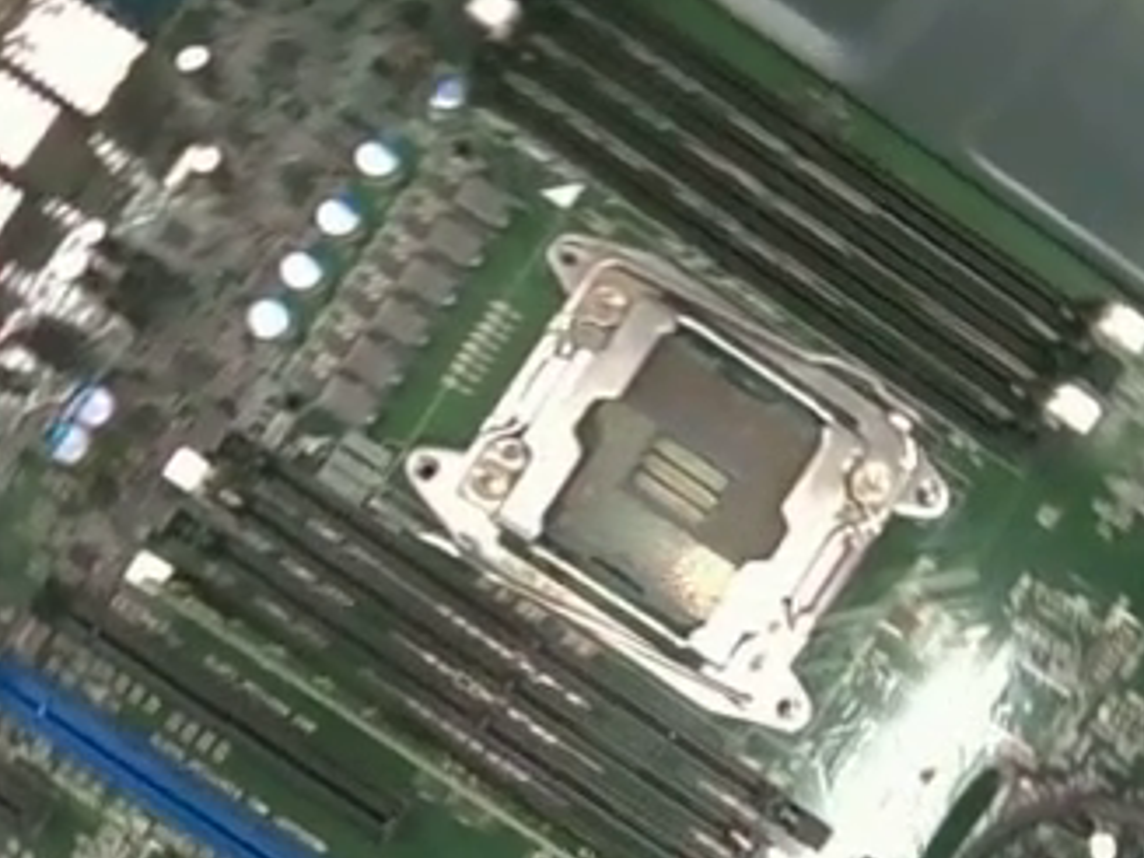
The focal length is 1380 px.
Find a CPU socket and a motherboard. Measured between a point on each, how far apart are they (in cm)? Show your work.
CPU socket: pixel (676, 478), depth ≈ 30.2 cm
Motherboard: pixel (558, 485), depth ≈ 29.5 cm
Offset in the image plane ≈ 2.6 cm
Depth offset = 30.2 − 29.5 = 0.7 cm
Distance = √(offset in the image plane² + depth offset²) = √(2.6² + 0.7²) = 2.7 cm
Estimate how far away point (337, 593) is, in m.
0.30
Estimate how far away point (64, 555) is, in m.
0.30
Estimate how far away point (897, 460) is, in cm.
30.3
